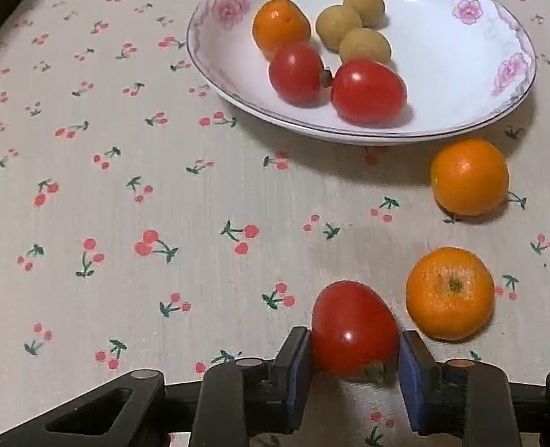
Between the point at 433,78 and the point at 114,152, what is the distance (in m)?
0.175

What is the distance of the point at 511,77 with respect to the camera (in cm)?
21.9

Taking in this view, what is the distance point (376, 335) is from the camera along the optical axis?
0.144 meters

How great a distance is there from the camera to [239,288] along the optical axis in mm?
189

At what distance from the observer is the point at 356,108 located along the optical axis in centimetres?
21.4

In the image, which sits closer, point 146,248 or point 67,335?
point 67,335

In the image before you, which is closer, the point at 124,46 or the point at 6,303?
the point at 6,303

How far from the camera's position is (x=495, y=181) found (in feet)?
0.609

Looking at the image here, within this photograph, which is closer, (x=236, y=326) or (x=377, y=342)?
(x=377, y=342)

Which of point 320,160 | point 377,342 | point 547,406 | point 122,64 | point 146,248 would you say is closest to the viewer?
point 547,406

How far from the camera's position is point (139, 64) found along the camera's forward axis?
0.910ft

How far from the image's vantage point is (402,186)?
0.703 feet

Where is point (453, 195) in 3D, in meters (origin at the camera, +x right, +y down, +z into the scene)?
(0.073, -0.012, 0.188)

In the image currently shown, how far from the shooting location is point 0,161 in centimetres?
23.2

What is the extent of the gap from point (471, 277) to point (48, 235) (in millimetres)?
181

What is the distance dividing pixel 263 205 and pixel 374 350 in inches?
3.53

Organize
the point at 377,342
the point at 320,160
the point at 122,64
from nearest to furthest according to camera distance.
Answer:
the point at 377,342, the point at 320,160, the point at 122,64

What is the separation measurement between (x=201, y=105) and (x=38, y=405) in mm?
166

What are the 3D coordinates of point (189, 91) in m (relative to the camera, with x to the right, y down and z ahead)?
(-0.049, -0.072, 0.257)

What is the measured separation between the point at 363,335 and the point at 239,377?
5.4 centimetres

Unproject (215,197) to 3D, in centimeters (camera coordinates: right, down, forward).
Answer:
(-2.7, -1.2, 21.4)

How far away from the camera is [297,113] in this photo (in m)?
0.233

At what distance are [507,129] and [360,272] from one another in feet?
0.393
